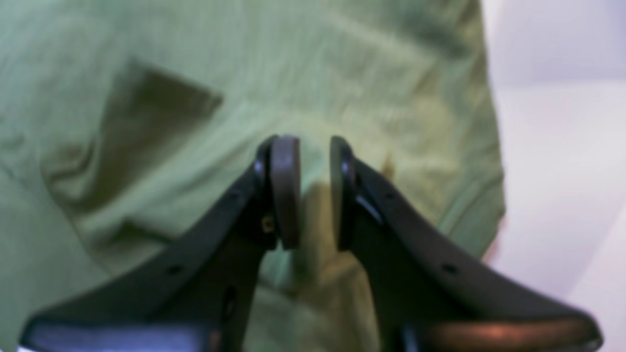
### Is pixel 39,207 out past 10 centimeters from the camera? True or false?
True

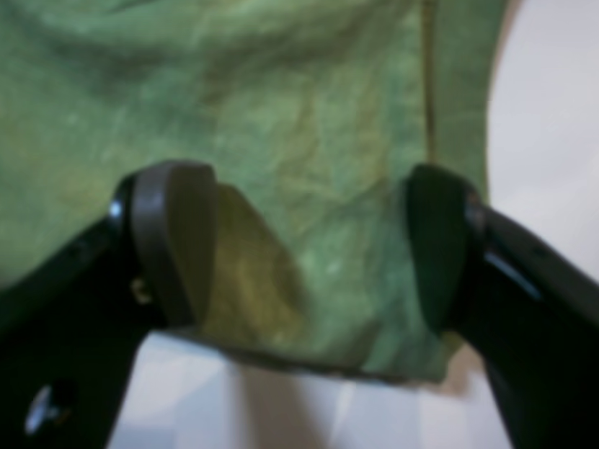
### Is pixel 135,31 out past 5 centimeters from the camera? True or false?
True

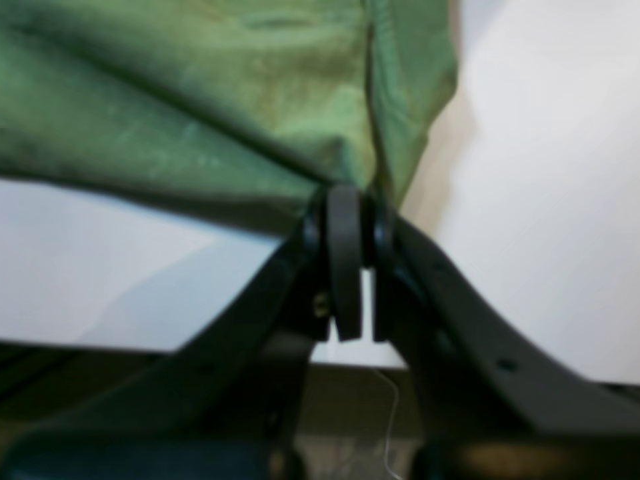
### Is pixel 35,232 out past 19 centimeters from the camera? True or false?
False

